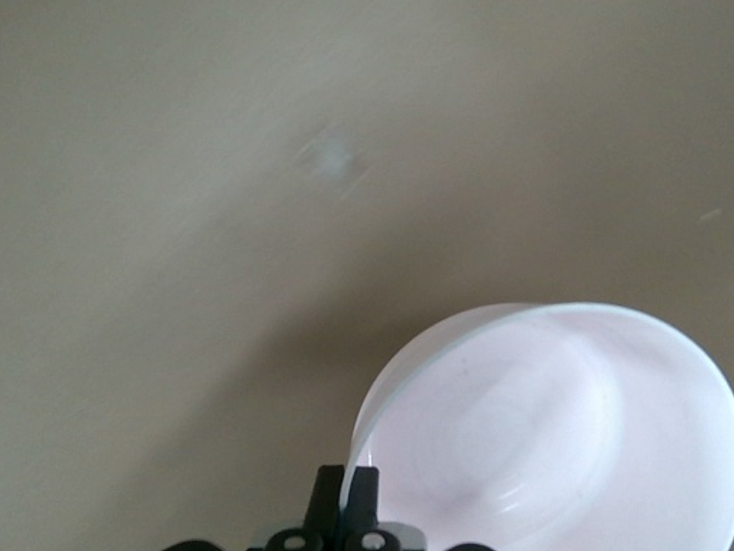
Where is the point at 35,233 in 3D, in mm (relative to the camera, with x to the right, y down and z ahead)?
(-149, -19, 252)

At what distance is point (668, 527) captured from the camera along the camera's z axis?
179mm

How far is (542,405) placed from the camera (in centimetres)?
21.4

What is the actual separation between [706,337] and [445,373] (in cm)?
18.0

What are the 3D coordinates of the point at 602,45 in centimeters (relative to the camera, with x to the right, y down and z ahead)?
(11.4, -11.1, 26.6)

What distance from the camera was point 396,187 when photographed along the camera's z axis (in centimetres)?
26.7

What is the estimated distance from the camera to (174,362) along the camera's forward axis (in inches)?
10.59

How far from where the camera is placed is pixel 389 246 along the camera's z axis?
27.2 centimetres

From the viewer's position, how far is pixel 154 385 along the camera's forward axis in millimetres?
270

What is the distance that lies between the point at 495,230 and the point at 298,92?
0.11 meters

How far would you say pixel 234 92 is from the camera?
9.91 inches

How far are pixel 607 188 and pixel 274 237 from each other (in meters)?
0.17

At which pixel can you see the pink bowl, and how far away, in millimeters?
(564, 455), 211 millimeters

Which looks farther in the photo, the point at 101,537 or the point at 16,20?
the point at 101,537

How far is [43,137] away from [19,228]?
0.139 ft

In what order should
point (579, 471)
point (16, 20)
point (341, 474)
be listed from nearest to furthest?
point (341, 474) < point (579, 471) < point (16, 20)

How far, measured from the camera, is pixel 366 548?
0.11m

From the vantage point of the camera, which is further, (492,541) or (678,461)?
(492,541)
